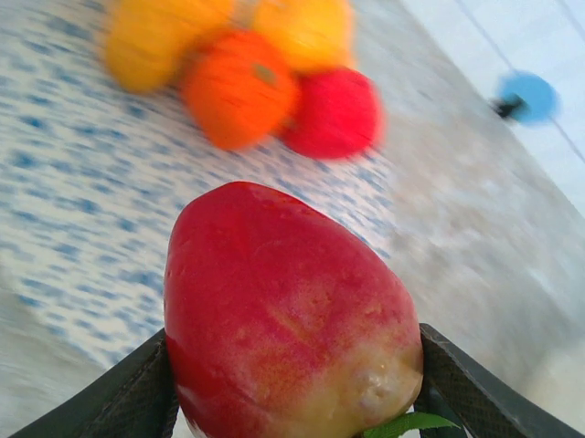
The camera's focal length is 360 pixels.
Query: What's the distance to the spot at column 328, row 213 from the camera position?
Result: About 25.6 centimeters.
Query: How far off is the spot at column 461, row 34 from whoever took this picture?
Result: About 42.4 centimeters.
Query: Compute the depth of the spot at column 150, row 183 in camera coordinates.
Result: About 19.2 centimeters.
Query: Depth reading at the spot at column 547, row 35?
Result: About 39.5 centimeters.
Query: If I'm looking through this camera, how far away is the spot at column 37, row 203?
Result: About 16.0 centimeters.
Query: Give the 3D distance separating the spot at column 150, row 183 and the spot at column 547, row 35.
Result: About 45.5 centimeters.
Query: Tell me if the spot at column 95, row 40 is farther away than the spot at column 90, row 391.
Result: Yes.
